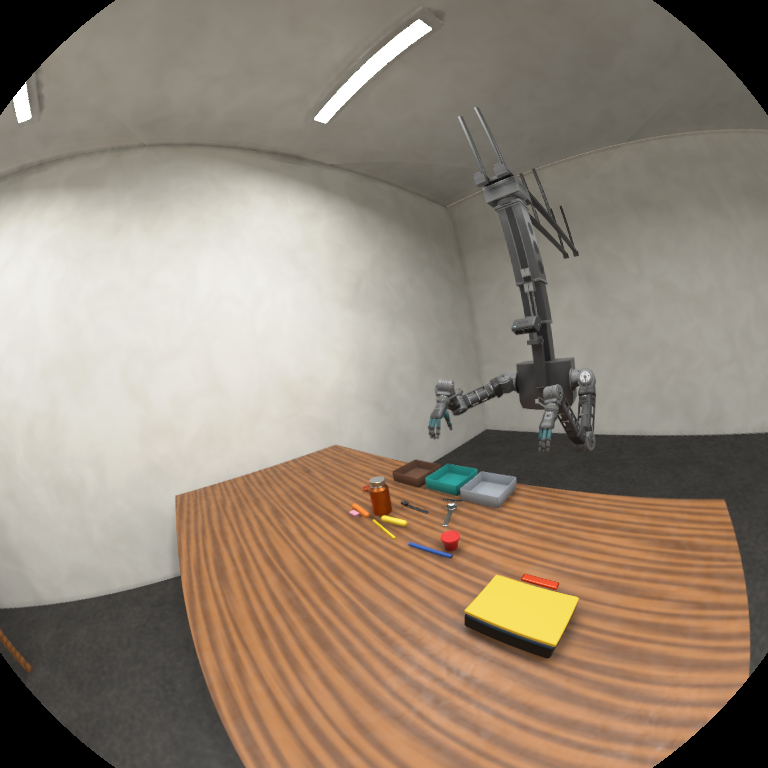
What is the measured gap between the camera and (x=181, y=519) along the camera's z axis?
1204 mm

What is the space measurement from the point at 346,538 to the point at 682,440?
400.8 centimetres

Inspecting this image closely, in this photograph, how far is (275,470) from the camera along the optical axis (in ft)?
6.440

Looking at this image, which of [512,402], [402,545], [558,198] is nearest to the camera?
[402,545]

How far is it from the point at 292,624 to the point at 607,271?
172.63 inches

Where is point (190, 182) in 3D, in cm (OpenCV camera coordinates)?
(-178.0, -185.3, 169.0)

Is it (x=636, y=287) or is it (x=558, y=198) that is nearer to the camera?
(x=636, y=287)

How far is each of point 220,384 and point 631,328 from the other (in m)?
4.581

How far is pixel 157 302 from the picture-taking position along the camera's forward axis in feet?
5.394

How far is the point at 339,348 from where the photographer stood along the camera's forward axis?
2.774 m

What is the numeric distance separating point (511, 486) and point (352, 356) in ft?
6.883

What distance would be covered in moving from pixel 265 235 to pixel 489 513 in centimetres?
275.9

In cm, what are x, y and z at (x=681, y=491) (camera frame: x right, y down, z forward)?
(262.3, 94.8, 135.1)

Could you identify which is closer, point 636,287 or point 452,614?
point 452,614

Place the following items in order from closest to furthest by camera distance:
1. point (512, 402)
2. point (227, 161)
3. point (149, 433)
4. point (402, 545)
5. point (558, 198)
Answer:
point (402, 545) → point (149, 433) → point (227, 161) → point (558, 198) → point (512, 402)

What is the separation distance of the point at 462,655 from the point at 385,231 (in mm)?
3826

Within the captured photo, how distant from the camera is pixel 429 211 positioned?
389.2 centimetres

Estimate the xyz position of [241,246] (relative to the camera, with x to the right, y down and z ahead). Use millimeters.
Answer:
(-1274, -1229, 2098)

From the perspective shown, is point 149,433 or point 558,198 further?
point 558,198

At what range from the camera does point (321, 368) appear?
263.5cm

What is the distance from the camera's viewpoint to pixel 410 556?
867 millimetres

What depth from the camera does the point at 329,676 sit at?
0.399 meters

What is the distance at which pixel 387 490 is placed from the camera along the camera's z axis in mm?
1186
